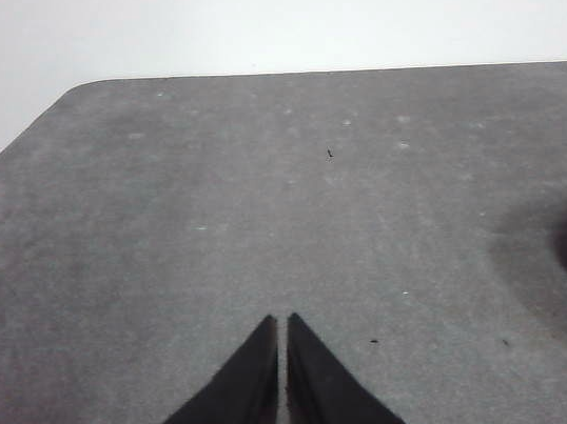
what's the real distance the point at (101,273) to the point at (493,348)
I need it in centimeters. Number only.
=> 25.3
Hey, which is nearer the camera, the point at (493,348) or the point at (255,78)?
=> point at (493,348)
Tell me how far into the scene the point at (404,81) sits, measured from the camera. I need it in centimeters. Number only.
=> 66.2
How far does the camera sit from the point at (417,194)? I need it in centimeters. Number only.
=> 40.8
